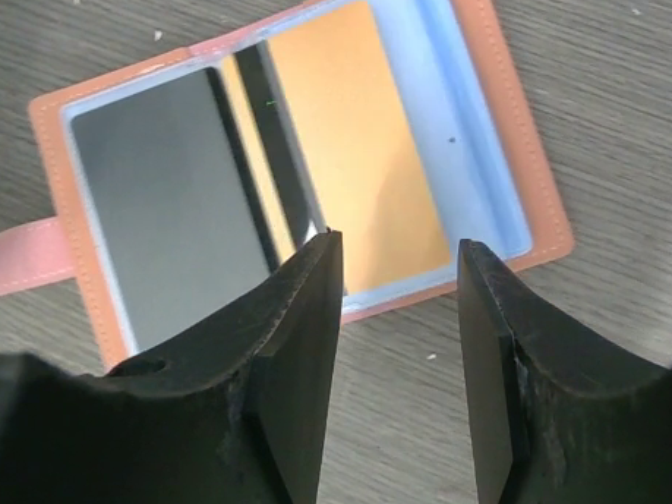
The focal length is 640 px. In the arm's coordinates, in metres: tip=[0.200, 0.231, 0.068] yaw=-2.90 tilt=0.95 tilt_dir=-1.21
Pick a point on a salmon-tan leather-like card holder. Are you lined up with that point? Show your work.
Salmon-tan leather-like card holder: pixel (340, 117)
Going straight down, the gripper lands at: (423, 245)
Error right in the picture ≈ -0.026 m
Error up in the picture ≈ 0.040 m
Picture right, in the arm's axes = (cos(yaw), sin(yaw)) = (cos(-2.90), sin(-2.90)) = (-0.971, -0.239)
Picture up, in the arm's axes = (-sin(yaw), cos(yaw)) = (0.239, -0.971)
Move = error right × picture right + error up × picture up = -0.026 × (-0.971, -0.239) + 0.040 × (0.239, -0.971) = (0.035, -0.033) m
Target = tip + move = (0.200, 0.231) + (0.035, -0.033) = (0.235, 0.198) m
Length of the move = √(0.035² + (-0.033)²) = 0.048 m
Lined up (within 0.02 m)? 0.048 ≥ 0.02, so no
